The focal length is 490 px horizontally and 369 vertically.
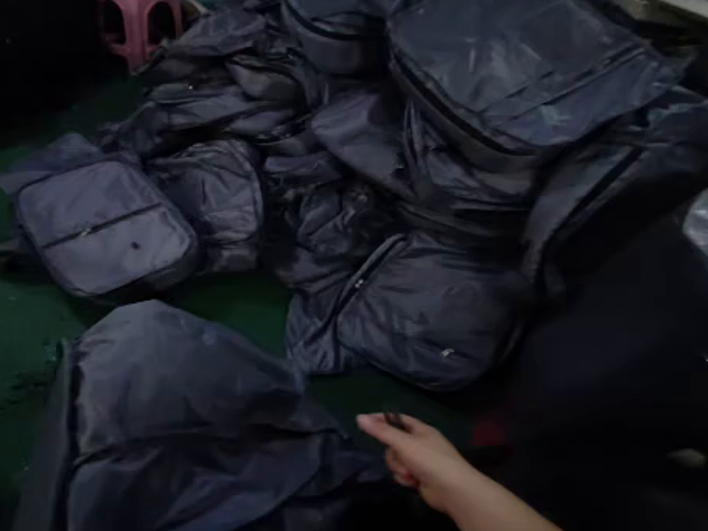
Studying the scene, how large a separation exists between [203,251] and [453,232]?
0.592 m

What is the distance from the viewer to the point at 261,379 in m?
0.509

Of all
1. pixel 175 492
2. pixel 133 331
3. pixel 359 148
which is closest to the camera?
pixel 175 492

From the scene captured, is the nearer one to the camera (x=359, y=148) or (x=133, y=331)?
(x=133, y=331)

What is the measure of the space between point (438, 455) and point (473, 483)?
0.041 meters

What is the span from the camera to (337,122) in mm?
1123

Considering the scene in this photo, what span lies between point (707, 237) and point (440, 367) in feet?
1.889

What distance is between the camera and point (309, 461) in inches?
18.46

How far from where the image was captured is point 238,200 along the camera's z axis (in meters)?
1.172

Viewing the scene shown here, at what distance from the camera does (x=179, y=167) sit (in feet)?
4.399

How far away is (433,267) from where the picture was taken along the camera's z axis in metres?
1.173

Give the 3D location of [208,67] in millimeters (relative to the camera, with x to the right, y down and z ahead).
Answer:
(-438, -795, 1429)

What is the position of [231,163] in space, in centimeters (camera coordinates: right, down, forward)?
(-30.5, -33.5, 118.7)

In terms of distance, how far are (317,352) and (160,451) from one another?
0.757 metres

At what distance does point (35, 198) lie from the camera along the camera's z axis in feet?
3.548

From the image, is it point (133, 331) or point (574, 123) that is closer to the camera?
point (133, 331)

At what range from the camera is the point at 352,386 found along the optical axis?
3.397 feet

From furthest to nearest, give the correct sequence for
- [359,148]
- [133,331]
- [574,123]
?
[359,148] → [574,123] → [133,331]

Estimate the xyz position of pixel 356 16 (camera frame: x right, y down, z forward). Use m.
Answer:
(0.000, -0.732, 1.111)

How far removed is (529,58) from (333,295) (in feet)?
2.451

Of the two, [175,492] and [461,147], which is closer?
[175,492]

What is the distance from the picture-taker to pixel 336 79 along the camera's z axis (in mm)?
1210

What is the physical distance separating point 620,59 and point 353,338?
0.854m
